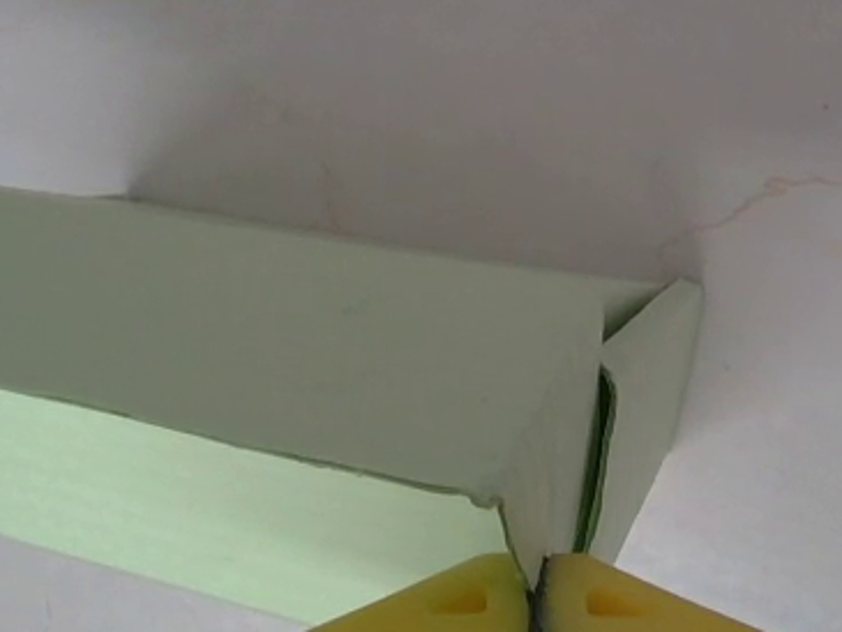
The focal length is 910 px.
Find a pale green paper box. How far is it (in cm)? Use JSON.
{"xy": [146, 390], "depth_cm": 10.2}
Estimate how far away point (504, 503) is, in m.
0.088
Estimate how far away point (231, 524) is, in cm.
10.6
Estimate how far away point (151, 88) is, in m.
0.238
